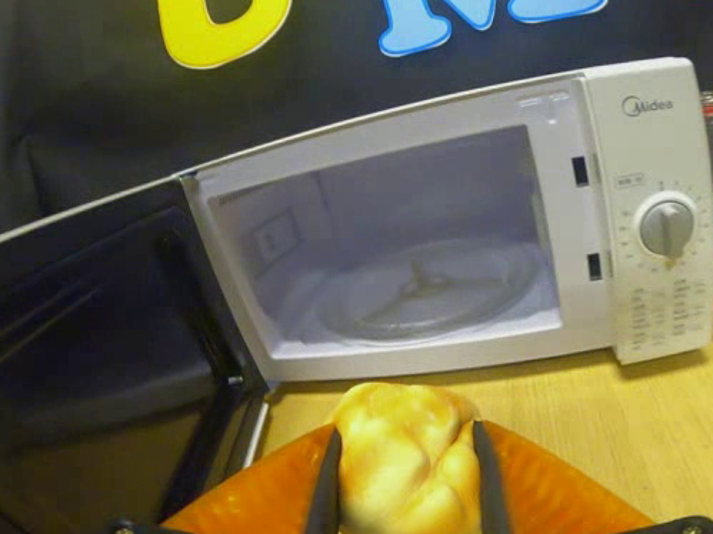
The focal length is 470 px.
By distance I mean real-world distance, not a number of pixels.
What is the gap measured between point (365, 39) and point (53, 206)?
77.2 centimetres

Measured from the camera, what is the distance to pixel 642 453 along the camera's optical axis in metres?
0.23

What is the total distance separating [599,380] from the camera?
0.30 metres

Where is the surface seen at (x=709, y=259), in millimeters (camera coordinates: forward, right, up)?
(243, 229, 3)

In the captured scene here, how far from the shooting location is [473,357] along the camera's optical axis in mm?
363

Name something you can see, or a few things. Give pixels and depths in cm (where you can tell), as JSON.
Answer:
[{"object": "glass turntable", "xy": [420, 291]}, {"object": "bread roll", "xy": [406, 470], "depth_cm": 11.8}, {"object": "microwave", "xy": [472, 227]}]

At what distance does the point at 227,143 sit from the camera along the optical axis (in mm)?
733

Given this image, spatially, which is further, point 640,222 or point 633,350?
point 633,350

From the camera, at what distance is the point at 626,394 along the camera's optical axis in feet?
0.92

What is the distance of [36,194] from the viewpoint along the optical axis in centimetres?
85.7

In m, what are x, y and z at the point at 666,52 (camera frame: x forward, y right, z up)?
(0.474, 0.417, 0.339)

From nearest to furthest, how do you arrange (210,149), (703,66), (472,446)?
(472,446), (703,66), (210,149)

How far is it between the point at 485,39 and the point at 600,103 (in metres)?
0.41

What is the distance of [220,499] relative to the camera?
0.315ft

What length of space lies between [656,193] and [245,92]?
64.0cm

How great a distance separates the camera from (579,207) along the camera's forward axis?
0.28 meters

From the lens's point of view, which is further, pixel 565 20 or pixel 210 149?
pixel 210 149

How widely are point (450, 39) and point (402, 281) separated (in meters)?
0.39
